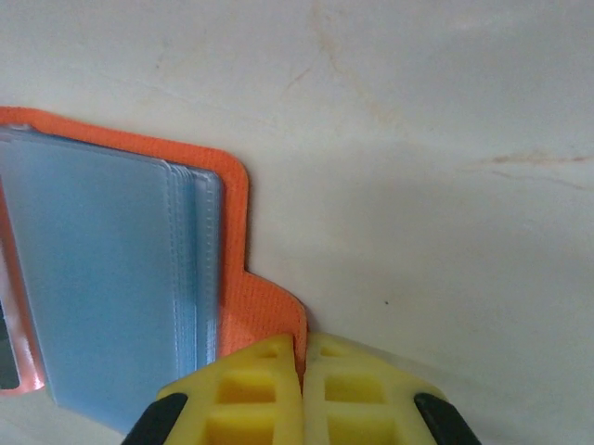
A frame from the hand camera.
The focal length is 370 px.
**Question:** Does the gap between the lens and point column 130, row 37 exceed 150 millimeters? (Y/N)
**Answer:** N.

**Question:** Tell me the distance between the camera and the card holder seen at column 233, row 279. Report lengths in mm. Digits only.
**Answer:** 91

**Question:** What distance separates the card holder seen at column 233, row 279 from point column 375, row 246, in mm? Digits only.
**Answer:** 36

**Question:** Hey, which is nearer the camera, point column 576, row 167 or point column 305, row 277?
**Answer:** point column 576, row 167

